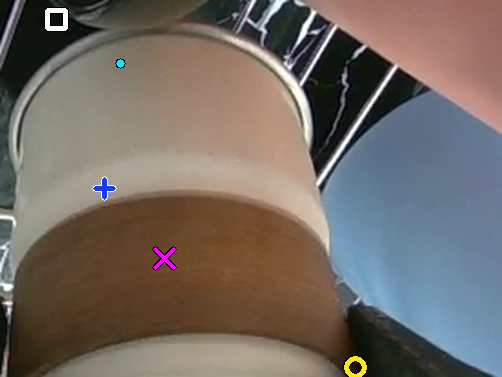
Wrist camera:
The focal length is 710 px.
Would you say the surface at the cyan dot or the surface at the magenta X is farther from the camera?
The surface at the cyan dot.
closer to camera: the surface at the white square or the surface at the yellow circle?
The surface at the yellow circle.
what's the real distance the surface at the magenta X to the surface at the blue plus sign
Approximately 1.8 cm.
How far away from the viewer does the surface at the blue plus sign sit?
Approximately 12.4 cm.
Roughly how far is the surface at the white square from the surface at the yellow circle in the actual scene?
Approximately 12.3 cm.
